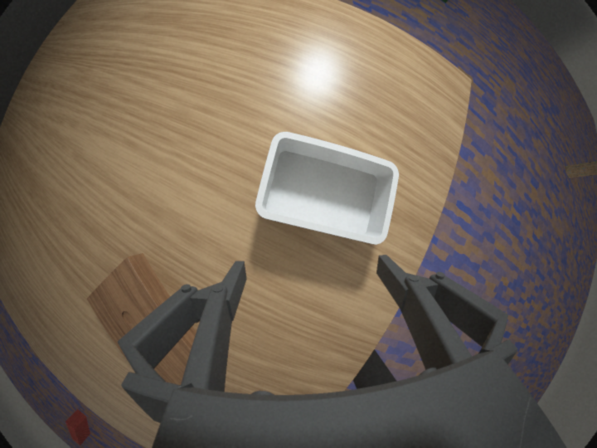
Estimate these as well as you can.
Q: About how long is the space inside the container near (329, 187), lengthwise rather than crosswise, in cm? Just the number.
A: 12.4
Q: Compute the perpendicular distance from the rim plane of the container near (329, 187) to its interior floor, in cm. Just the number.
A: 4.6
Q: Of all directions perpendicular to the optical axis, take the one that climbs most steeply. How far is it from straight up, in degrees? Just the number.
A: 86
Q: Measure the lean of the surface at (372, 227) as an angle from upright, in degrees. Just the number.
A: 0
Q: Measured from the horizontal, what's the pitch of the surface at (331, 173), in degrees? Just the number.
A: 0
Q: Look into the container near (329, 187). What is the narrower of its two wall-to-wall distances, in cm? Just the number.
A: 7.6
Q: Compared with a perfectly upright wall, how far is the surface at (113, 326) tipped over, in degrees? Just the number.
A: 90
